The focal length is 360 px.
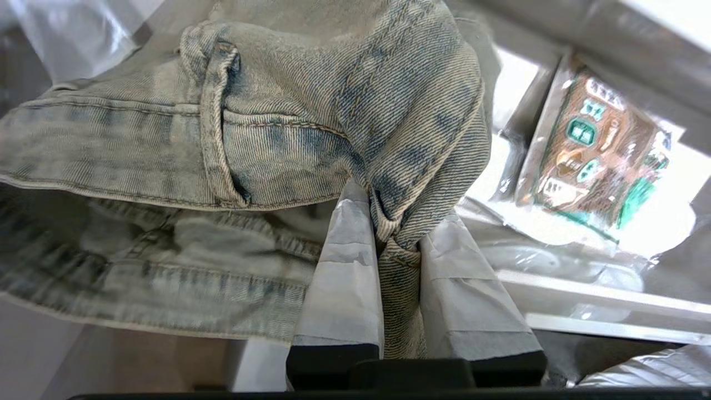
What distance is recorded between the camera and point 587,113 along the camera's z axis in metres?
0.498

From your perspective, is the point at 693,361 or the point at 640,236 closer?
the point at 640,236

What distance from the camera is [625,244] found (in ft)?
2.135

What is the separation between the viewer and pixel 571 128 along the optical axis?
0.497m

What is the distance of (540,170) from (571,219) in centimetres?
11.0

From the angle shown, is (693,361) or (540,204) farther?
(693,361)

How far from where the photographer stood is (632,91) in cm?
57.3

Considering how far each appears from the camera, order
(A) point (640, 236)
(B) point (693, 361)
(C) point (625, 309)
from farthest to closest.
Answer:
(B) point (693, 361) > (A) point (640, 236) > (C) point (625, 309)

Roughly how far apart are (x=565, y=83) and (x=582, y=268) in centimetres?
30.5

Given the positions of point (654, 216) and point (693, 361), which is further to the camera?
point (693, 361)

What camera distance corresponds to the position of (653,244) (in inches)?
26.04

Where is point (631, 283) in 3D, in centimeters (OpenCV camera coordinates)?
(46.6, 13.1, 61.5)

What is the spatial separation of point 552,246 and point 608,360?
81.7 centimetres

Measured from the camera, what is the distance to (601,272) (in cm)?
61.3

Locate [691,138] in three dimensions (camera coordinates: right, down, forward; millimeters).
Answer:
(595, -123, 643)

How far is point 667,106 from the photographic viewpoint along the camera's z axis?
603mm

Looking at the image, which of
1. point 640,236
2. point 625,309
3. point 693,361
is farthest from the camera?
point 693,361

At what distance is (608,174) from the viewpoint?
0.530 m

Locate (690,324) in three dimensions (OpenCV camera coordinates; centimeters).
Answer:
(45.6, 16.3, 49.6)

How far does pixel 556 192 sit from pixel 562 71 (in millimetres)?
165

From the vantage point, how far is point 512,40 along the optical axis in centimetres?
47.2

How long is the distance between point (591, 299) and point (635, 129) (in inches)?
10.81

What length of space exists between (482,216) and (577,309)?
0.189m
